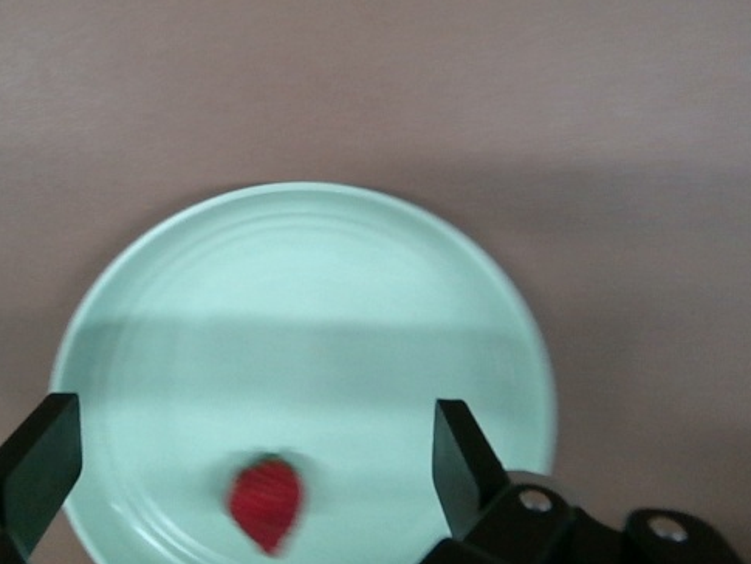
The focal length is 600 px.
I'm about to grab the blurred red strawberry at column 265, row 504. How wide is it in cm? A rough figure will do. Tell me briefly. About 3 cm.
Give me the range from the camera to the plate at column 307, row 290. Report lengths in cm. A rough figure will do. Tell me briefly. It's 25 cm away.
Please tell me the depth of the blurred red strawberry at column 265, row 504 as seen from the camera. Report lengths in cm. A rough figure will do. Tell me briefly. I'd estimate 24 cm.
